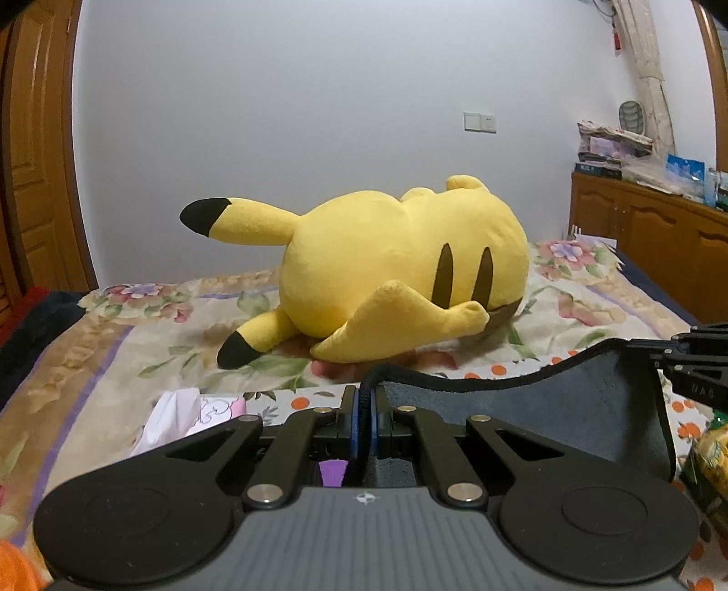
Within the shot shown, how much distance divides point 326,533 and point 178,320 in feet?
2.06

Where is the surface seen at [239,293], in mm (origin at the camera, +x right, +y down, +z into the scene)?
(-271, -45, 681)

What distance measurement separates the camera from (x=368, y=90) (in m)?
1.22

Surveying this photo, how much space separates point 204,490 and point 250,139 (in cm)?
147.5

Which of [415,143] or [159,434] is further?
[415,143]

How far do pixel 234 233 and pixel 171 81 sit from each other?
1297 mm

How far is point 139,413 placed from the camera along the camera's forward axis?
35.0cm

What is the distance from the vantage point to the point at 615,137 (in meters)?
1.15

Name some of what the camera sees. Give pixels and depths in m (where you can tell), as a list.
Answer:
- raised grey microfibre towel [569,400]: 0.218 m
- green-yellow snack packet [712,455]
- big yellow plush toy [391,268]: 0.421 m
- pink tissue box [191,418]: 0.242 m
- cluttered wooden cabinet [646,227]: 1.055 m
- bed [150,350]: 0.475 m

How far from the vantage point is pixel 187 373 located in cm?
44.2

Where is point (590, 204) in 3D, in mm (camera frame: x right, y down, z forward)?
(1143, -565, 1397)

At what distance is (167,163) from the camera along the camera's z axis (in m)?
1.19

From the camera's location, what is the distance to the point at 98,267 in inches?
51.45

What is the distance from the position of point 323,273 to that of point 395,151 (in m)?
1.16

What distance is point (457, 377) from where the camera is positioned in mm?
392

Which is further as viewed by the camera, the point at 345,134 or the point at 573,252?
the point at 345,134

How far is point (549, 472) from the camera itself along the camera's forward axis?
0.06 meters
